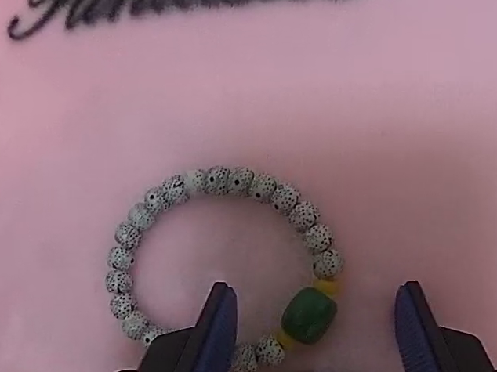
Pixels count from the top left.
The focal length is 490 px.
I want to know how far the green bead located at (310, 313) is from the camera.
1: 26 inches 2: 5 inches 3: 15 inches 4: 8 inches
2
